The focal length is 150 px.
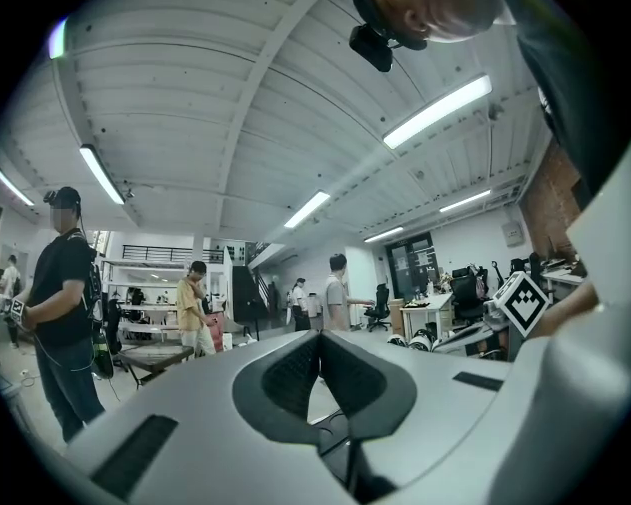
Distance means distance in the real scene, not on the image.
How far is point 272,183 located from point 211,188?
1.07 m

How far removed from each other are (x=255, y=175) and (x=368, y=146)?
1712 mm

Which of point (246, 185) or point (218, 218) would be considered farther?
point (218, 218)

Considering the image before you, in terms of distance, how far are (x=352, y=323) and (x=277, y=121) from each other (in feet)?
15.67

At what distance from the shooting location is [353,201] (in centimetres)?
283.5

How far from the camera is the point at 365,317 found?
4248mm

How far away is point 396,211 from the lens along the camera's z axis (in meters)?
3.78

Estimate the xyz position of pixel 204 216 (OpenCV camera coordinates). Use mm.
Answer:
(-2546, -833, 3021)

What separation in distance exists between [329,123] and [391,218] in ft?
11.44

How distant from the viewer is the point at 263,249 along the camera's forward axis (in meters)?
5.96

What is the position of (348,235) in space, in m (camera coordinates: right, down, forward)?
(1.044, -0.541, 4.735)

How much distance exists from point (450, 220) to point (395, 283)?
3.08 metres

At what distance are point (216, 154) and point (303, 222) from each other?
2.67 meters

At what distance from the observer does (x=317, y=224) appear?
4.02 m

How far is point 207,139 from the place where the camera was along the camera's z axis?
4.515ft

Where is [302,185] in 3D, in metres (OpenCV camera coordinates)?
(-0.229, -1.171, 2.531)

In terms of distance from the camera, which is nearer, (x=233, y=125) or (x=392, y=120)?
(x=233, y=125)

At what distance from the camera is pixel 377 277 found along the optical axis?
518.9 centimetres

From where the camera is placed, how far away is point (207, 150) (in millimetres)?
1521

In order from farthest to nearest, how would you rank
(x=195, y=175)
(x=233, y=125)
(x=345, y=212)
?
1. (x=345, y=212)
2. (x=195, y=175)
3. (x=233, y=125)

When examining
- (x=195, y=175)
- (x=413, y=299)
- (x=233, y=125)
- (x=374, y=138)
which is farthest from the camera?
(x=413, y=299)

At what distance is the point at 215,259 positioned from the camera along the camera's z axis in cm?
737.4

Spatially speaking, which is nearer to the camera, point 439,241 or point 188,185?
point 188,185
